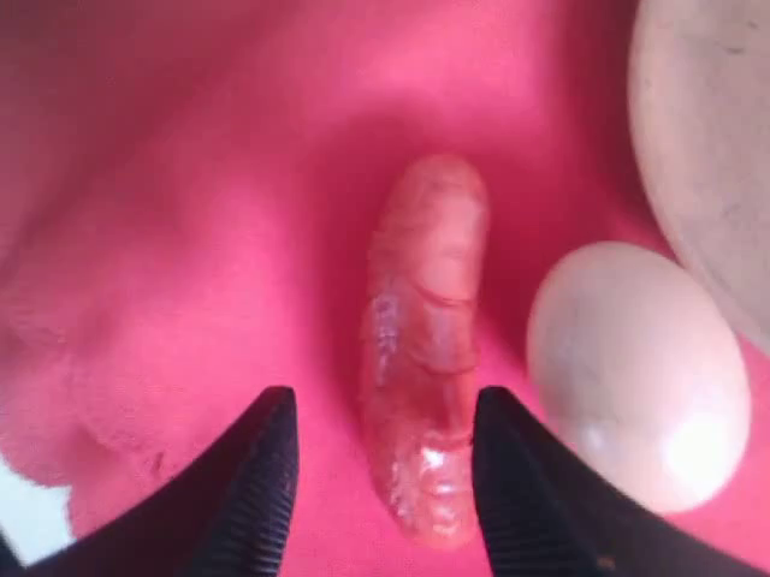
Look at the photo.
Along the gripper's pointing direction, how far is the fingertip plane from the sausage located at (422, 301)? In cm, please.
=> 2.4 cm
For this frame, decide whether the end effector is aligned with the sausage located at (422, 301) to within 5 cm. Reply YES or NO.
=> YES
